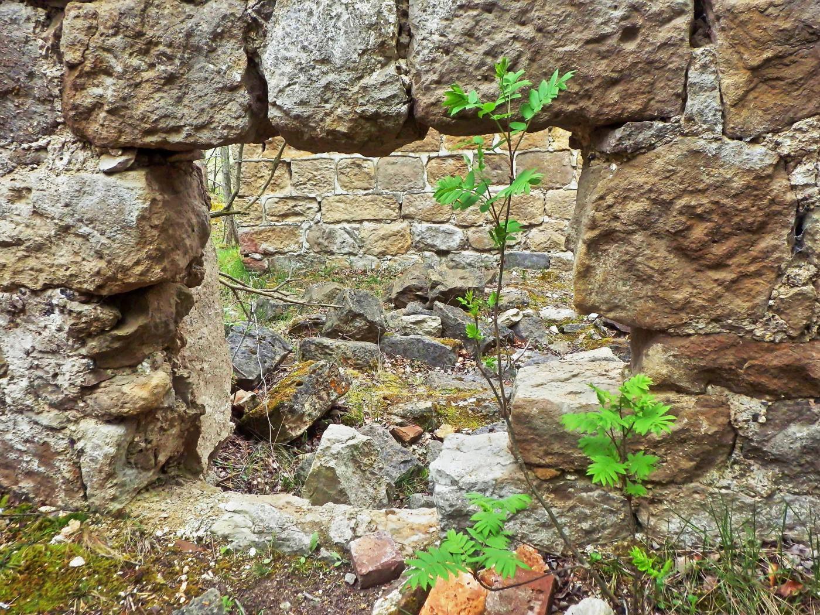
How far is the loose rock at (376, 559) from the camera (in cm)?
190.7
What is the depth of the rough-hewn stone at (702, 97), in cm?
167.3
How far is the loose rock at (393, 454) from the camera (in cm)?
290.2
